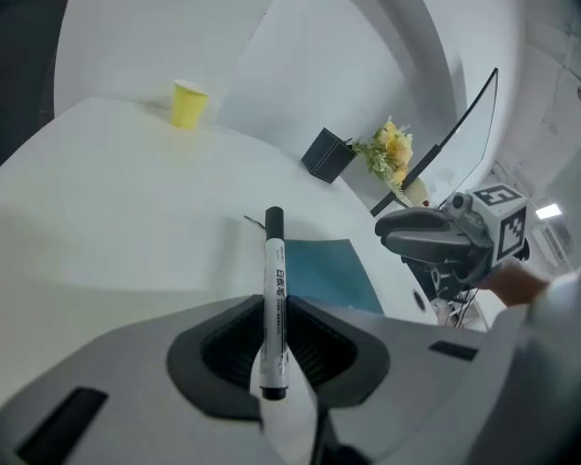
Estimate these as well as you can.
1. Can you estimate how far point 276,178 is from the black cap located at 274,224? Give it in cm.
approx. 19.5 centimeters
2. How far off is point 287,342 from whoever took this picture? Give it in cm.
approx. 10.8 centimeters
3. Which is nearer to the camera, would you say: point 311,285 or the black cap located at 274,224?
the black cap located at 274,224
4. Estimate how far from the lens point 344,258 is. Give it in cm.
approx. 23.9 centimeters
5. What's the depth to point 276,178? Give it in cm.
approx. 31.2 centimeters
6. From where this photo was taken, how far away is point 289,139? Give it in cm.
approx. 63.4 centimeters
